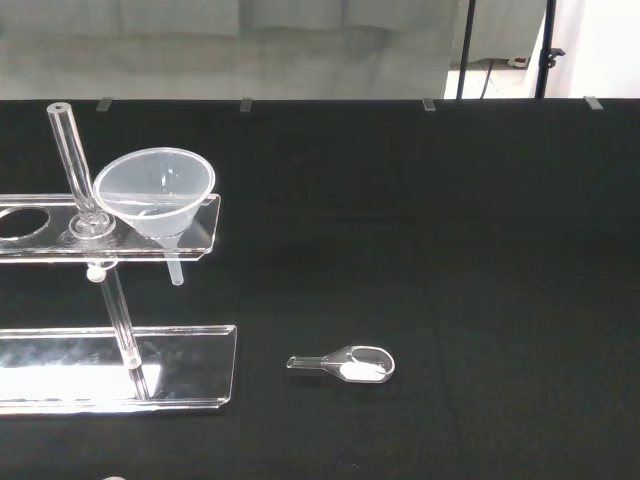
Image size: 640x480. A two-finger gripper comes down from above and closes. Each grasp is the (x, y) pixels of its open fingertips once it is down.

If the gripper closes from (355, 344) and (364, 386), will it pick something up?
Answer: Yes

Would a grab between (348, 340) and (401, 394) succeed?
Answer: Yes

